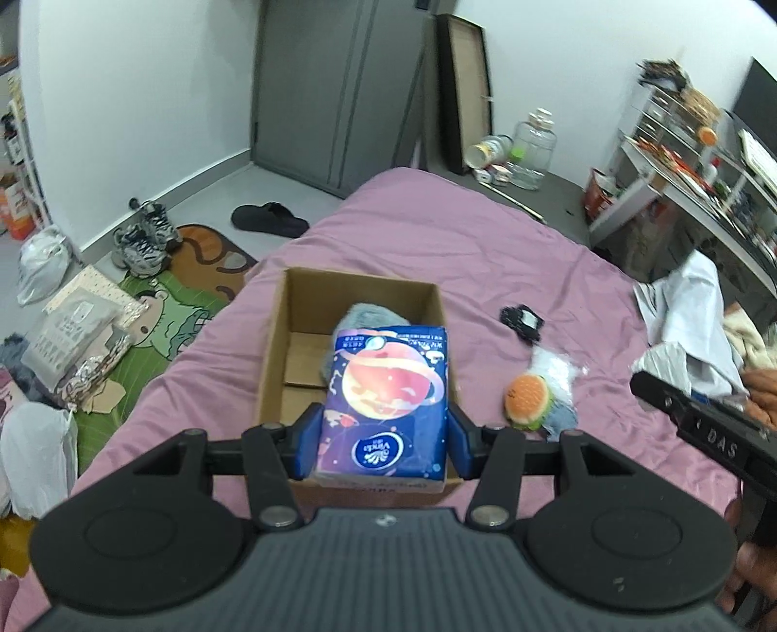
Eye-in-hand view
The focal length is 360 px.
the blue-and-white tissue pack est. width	46 mm
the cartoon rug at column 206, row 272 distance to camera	1032 mm
